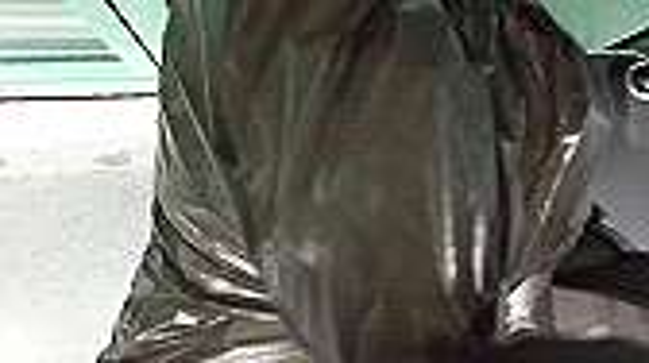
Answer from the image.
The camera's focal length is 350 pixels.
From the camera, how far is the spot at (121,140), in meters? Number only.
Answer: 0.781
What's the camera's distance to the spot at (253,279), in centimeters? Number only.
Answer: 13.6
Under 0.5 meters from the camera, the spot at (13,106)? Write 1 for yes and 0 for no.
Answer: 0
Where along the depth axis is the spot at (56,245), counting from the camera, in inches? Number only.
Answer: 29.5
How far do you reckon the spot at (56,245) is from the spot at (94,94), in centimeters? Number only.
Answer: 33.7
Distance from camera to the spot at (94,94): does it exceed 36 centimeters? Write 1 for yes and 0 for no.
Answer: 1
